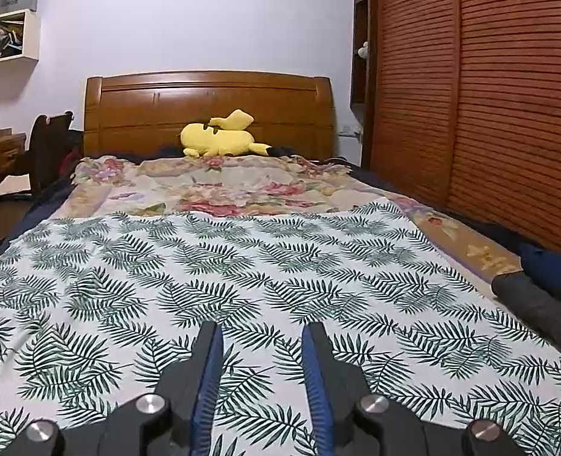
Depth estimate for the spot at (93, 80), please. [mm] The spot at (93, 80) lies at roughly 1812 mm from the camera.
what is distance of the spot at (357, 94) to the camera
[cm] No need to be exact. In this image, the depth of the spot at (357, 94) is roughly 220 cm.
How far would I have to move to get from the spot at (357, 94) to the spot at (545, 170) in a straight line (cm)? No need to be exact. The Euclidean distance from the spot at (357, 94) to the spot at (545, 170) measures 153 cm.
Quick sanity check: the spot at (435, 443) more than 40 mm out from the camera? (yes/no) yes
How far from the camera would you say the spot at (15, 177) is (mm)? From the lens, the spot at (15, 177) is about 1487 mm away.
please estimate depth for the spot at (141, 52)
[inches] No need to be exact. The spot at (141, 52) lies at roughly 74 in from the camera.
